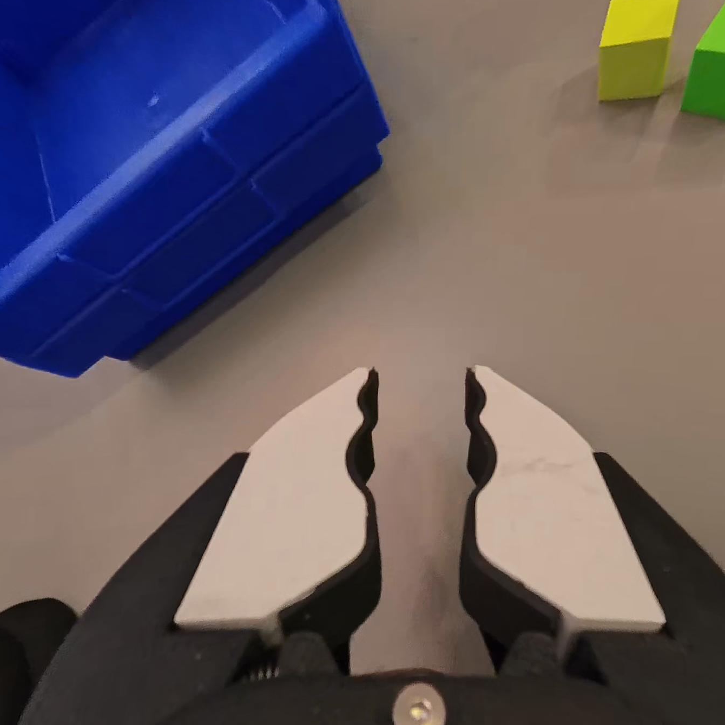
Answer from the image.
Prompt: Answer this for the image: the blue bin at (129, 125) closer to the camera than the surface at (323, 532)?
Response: no

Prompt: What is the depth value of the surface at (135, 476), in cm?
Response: about 24.5 cm

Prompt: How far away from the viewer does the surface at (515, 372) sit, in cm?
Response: about 16.9 cm

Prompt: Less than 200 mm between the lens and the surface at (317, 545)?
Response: yes

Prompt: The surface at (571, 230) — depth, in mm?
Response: about 180 mm

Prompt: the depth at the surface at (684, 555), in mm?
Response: about 61 mm

